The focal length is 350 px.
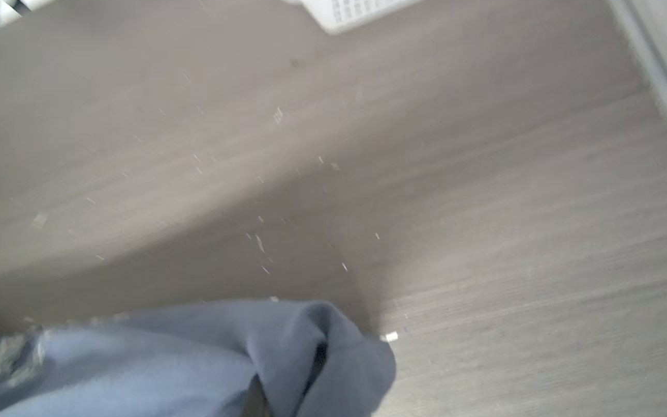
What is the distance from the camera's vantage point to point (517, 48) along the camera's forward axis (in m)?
0.349

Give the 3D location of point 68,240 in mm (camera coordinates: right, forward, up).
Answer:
(-343, 422, -39)

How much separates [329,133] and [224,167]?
0.126 meters

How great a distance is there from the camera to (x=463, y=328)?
1.031 feet

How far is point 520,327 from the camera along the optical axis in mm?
306

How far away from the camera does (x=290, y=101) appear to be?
389 millimetres

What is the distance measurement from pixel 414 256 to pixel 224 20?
35.2 cm

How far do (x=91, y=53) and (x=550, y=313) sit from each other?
624 millimetres

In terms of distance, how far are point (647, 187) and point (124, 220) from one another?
52.6 centimetres

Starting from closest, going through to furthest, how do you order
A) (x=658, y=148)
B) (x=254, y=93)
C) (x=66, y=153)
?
(x=658, y=148) → (x=254, y=93) → (x=66, y=153)

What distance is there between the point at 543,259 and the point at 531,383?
9.6 centimetres

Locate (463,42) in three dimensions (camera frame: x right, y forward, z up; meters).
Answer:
(0.128, 0.360, 0.155)

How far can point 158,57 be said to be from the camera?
44.3 centimetres

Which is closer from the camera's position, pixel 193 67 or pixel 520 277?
pixel 520 277

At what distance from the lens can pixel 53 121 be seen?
46.5 cm

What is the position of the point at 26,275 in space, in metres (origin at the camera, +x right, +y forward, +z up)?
(-0.408, 0.427, -0.082)

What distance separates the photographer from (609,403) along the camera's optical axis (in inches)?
11.24

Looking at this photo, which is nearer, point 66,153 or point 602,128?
point 602,128

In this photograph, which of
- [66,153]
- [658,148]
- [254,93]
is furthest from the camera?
[66,153]

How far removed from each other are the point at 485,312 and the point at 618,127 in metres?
0.188

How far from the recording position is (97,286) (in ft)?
1.315

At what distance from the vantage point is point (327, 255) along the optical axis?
35.0 centimetres

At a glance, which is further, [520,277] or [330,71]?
[330,71]
